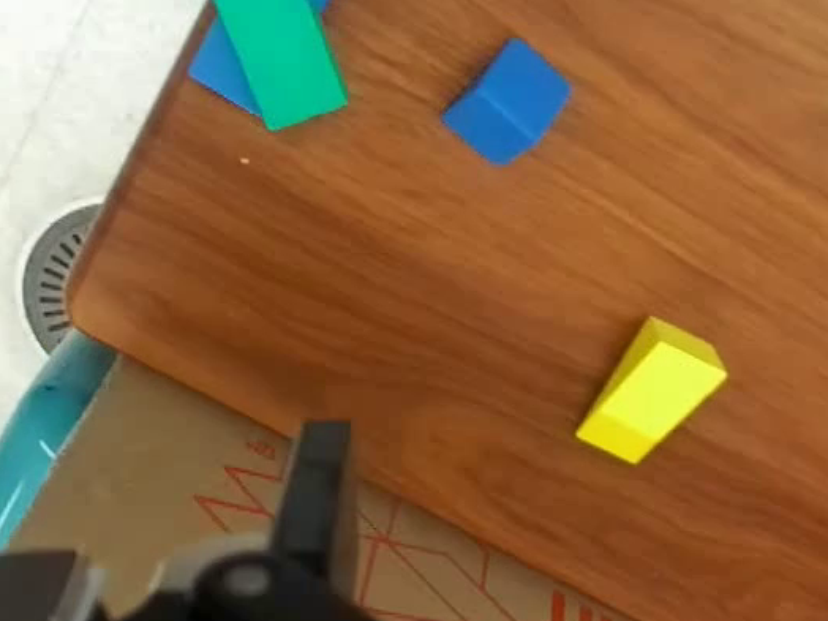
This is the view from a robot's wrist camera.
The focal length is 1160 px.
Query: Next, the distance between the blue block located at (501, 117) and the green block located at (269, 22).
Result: 8.6 cm
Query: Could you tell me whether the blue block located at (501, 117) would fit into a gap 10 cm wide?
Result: yes
